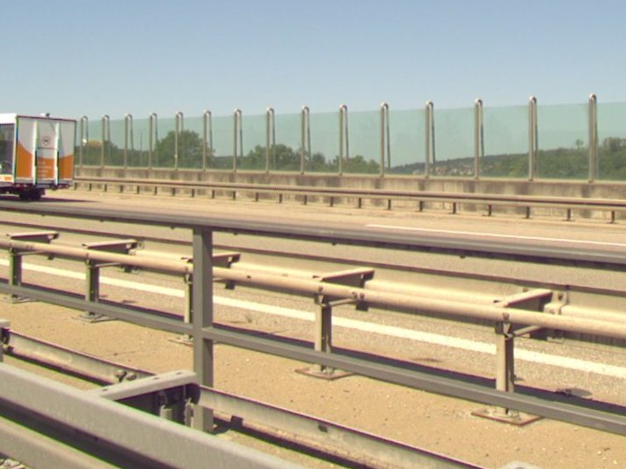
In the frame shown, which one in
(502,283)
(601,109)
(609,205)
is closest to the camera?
(502,283)

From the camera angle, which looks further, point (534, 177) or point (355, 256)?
point (534, 177)

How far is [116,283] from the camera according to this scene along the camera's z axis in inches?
407

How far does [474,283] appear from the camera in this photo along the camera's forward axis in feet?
36.0

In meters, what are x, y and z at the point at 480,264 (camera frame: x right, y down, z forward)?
(2.59, 0.45, 13.52)

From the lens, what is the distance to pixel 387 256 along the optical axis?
1462 centimetres

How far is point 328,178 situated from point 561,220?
390 inches

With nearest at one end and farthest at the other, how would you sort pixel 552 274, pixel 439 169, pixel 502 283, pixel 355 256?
pixel 502 283, pixel 552 274, pixel 355 256, pixel 439 169

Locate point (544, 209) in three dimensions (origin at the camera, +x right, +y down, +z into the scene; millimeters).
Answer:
(6541, -674, 24431)

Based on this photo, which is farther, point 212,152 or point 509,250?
point 212,152

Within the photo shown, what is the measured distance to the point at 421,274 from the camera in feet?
39.8

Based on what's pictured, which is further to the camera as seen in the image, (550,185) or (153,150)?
(153,150)

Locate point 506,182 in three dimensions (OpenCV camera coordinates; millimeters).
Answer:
(6027, -1568, 26816)

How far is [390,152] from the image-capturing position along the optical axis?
30361 millimetres

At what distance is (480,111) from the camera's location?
1073 inches

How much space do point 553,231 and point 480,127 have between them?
5.44 metres

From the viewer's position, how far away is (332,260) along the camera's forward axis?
45.3 feet

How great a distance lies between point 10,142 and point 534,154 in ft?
65.5

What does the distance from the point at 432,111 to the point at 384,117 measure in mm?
2011

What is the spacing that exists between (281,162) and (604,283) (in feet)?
78.0

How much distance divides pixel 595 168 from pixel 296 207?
11.4 meters

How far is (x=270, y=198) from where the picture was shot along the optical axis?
113 ft

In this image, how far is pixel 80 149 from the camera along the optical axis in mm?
29928
